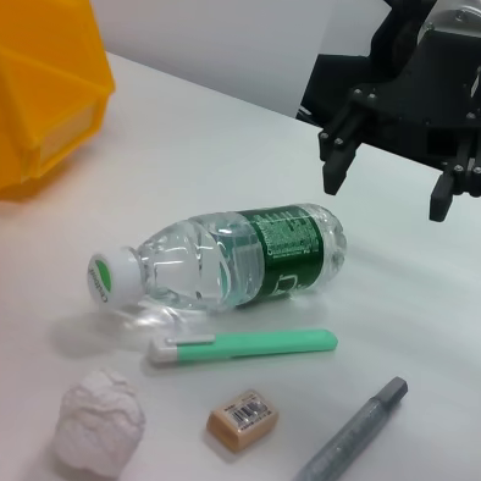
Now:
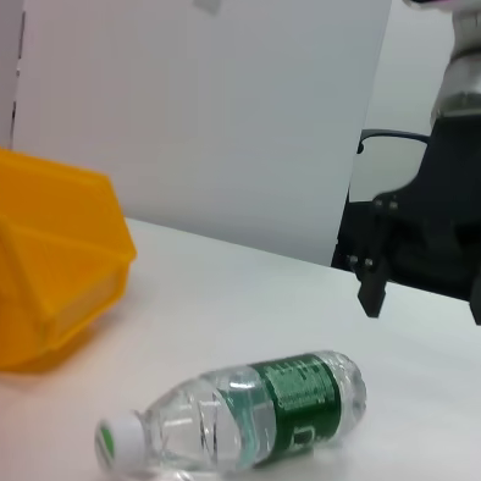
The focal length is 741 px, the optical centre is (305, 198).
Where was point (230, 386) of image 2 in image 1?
[219, 231]
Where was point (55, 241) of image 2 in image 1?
[28, 64]
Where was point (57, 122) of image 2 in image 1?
out of view
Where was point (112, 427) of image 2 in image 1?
[109, 262]
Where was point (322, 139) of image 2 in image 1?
out of view
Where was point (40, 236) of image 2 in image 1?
[12, 57]
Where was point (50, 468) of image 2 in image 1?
[39, 295]
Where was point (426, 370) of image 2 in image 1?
[391, 229]
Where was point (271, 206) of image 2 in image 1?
[242, 51]
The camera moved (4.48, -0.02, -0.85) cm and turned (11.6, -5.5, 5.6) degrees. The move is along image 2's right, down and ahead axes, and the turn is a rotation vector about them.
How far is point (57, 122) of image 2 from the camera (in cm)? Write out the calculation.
Same point in image 1: out of view, so can't triangulate
Estimated depth ≈ 86.3 cm
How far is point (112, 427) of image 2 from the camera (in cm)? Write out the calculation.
Same point in image 1: (109, 262)
Lens distortion: small
Corrected for the turn = (109, 262) rotated by (-11.6, 5.5, -5.6) degrees = (192, 431)
Disparity in x = 192 - 112 = 80 px
Pixels from centre = 192 - 305 = -113 px
Depth = (focal length * move right - pixels from centre * move ahead) / disparity = (741 * 4.48 - (-113) * (-0.85)) / 80 = (3319.68 - 96.05) / 80 = 3223.63 / 80 = 40.3 cm
